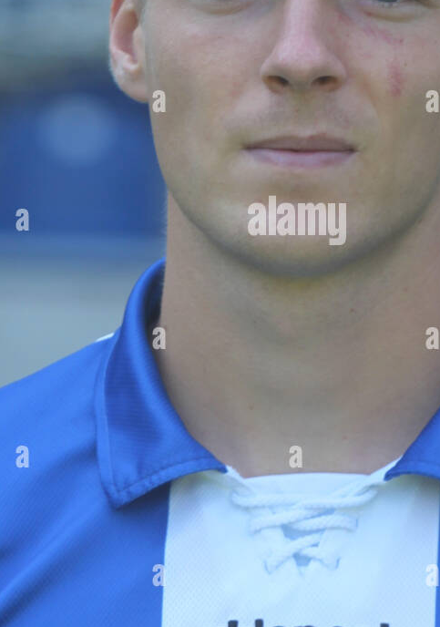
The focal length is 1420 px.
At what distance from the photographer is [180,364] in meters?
1.44

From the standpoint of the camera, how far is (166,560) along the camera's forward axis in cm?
134

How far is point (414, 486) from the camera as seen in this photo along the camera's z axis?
1362mm

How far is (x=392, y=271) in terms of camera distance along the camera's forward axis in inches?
54.3

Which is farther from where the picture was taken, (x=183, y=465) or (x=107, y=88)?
(x=107, y=88)

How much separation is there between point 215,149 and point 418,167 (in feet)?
0.64

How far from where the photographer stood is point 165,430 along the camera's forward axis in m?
1.38

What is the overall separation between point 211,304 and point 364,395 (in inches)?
6.9

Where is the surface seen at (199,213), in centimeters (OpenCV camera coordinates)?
(-2, -9, 135)

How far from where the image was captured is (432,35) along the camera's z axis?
133 cm

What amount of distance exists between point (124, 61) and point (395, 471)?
50 centimetres

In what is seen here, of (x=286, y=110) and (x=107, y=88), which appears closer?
(x=286, y=110)

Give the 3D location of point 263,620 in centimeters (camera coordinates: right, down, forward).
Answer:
(4, 28, 131)

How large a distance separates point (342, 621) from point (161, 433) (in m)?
0.25

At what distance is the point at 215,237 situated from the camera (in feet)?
4.40

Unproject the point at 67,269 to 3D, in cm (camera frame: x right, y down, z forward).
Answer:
(-39, -11, 368)

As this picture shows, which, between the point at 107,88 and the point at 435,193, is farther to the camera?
the point at 107,88

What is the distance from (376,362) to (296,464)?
0.42 feet

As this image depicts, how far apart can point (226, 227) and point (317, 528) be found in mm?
293

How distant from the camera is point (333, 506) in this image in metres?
1.34

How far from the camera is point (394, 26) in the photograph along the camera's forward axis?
132cm
